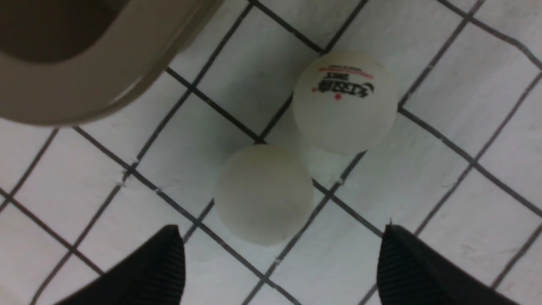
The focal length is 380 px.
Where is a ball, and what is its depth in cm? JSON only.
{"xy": [264, 193], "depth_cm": 13.8}
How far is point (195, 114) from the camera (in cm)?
17.8
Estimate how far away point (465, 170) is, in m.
0.17
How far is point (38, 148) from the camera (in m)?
0.18
